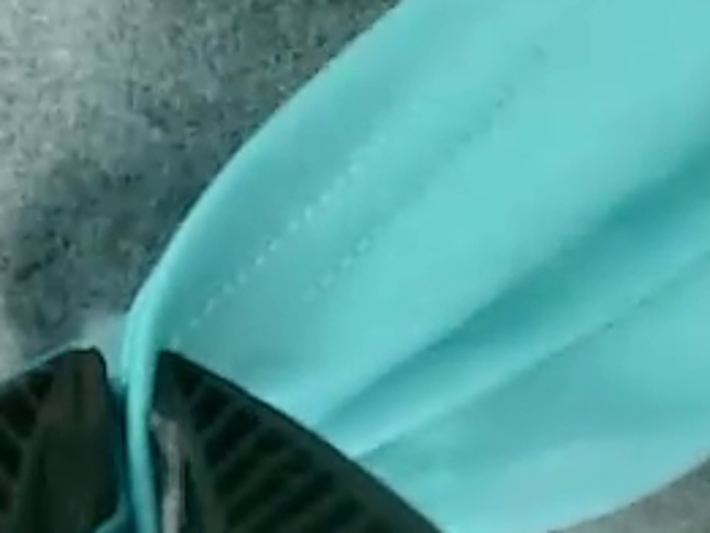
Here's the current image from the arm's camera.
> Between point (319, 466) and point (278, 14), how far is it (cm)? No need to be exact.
8
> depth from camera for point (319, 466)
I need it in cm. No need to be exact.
11
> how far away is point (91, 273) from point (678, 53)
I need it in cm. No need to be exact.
9
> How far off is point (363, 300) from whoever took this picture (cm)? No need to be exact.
16
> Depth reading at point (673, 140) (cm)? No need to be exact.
16
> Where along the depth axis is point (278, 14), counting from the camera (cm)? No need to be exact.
17
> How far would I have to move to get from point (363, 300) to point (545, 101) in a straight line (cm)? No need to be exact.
3
